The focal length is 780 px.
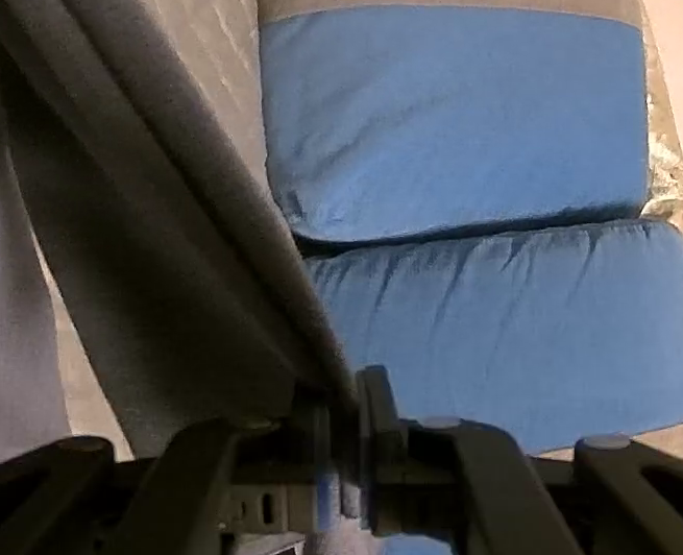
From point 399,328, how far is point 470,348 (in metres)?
0.054

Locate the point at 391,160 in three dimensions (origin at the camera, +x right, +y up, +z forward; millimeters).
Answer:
(38, 88, 577)

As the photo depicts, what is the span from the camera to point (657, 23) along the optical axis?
2.976 ft

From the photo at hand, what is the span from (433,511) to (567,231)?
52.4 cm

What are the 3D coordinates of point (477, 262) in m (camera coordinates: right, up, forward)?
(0.101, 0.011, 0.575)

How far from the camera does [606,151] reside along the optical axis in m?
0.614

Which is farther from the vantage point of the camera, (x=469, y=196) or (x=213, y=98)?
(x=469, y=196)

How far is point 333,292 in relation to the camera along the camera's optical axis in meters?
0.580

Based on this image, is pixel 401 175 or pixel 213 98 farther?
pixel 401 175

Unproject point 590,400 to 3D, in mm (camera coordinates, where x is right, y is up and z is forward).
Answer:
(184, -93, 551)

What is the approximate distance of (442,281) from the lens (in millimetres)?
571

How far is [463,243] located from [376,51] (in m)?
0.162

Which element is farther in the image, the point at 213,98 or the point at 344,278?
the point at 344,278

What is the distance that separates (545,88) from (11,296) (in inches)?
18.05

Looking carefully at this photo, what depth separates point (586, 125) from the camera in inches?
23.70

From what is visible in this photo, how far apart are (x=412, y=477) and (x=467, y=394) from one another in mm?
464

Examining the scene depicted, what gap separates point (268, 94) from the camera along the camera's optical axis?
0.594 metres

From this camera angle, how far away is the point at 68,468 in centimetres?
8.3

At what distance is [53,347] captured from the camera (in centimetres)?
28.9

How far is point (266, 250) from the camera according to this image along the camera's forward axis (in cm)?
11.0

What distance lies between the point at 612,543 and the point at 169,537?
0.146 feet
